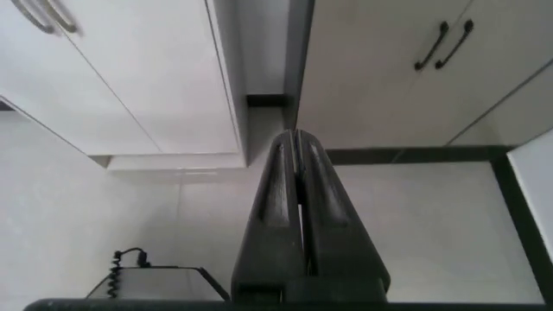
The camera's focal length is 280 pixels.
<question>Could you estimate how far the point at [170, 287] is from the camera?</question>
<answer>It's 70.7 centimetres away.</answer>
